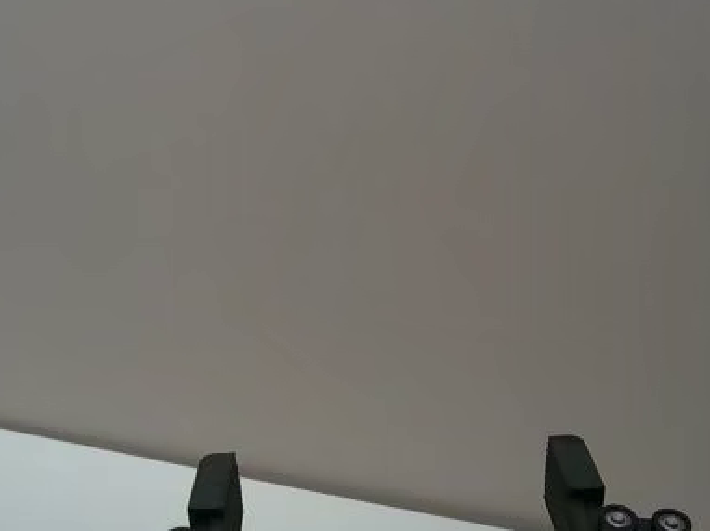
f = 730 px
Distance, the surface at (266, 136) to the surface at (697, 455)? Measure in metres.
0.296 metres
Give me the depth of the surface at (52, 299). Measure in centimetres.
48.9 centimetres
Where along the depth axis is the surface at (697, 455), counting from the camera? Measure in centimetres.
39.9 centimetres
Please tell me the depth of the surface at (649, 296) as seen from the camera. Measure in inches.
14.6 inches
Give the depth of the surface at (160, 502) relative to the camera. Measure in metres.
0.466 metres
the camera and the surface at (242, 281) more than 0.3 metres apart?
Yes
